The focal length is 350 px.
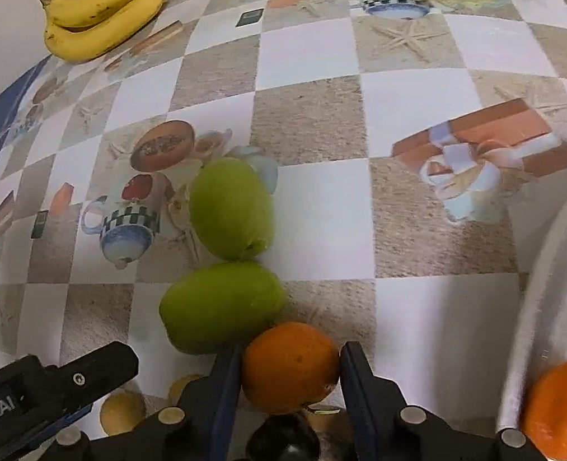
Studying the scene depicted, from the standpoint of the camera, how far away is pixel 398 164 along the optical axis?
0.532 feet

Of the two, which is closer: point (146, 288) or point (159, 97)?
point (146, 288)

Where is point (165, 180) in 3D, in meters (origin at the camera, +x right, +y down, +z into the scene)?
(-0.073, -0.032, 0.206)

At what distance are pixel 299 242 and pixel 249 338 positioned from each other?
0.171 feet

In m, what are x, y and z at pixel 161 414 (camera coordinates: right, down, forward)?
(-0.031, 0.045, 0.073)

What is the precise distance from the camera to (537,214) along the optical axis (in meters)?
0.132

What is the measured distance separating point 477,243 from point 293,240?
87 mm

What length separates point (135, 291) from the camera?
184 millimetres

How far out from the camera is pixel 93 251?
0.679 ft

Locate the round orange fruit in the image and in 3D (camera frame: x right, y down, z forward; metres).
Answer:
(290, 366), at (0.002, 0.044, 0.106)

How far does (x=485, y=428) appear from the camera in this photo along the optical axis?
0.107 m

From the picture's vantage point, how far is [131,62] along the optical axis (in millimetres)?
281

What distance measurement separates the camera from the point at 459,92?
166 mm

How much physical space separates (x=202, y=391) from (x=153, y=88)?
0.791 ft

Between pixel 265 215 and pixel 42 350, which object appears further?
pixel 42 350

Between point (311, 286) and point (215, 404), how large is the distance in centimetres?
8.1

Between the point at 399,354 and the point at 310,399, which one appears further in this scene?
the point at 399,354

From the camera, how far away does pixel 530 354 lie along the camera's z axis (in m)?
0.092

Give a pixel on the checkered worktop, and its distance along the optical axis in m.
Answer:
[401,226], 0.151 m
